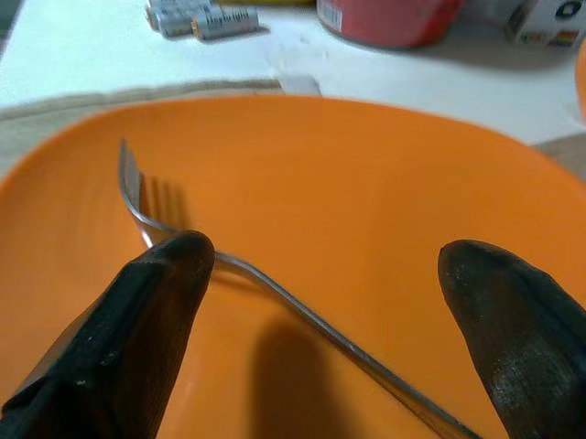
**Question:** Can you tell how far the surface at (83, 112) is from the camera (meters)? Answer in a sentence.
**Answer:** Relative to the camera, the surface at (83, 112) sits at a depth of 0.195m.

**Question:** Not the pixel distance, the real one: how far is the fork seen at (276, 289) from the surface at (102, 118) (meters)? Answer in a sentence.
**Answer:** A string stretched from the fork seen at (276, 289) to the surface at (102, 118) would measure 0.120m.

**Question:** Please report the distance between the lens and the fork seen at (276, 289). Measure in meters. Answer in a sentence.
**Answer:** The fork seen at (276, 289) has a depth from the camera of 0.128m.

